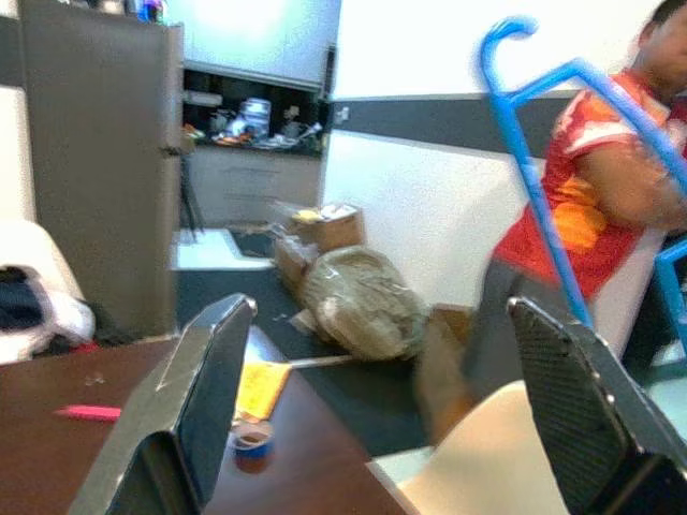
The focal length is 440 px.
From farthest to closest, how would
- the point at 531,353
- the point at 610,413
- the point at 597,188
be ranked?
the point at 597,188 > the point at 531,353 > the point at 610,413

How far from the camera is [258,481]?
43.5 centimetres

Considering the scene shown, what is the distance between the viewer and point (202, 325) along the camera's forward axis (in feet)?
0.299

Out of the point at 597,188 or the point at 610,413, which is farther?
the point at 597,188

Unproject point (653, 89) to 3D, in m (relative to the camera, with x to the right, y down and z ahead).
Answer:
(0.675, -0.366, 0.955)

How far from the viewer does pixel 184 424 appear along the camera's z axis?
2.78 inches

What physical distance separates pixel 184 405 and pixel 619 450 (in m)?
0.071

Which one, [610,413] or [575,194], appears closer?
[610,413]

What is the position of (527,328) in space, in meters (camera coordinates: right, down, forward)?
(0.043, 0.017, 0.104)

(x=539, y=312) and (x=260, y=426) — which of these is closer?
(x=539, y=312)

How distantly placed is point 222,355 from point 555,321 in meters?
0.071

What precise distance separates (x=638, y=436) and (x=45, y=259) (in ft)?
4.067

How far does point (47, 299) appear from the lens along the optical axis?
920 millimetres

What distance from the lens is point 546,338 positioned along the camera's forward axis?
0.094m

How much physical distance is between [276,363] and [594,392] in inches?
23.74

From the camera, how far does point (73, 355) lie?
2.047 feet

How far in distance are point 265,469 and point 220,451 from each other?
409 mm

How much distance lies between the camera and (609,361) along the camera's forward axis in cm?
8.1

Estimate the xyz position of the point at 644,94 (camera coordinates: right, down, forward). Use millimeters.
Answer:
(664, -358, 966)

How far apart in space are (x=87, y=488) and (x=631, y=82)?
4.006ft

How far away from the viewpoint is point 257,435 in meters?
0.489

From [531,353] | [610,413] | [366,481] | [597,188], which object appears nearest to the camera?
[610,413]

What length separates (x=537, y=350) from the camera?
0.098m
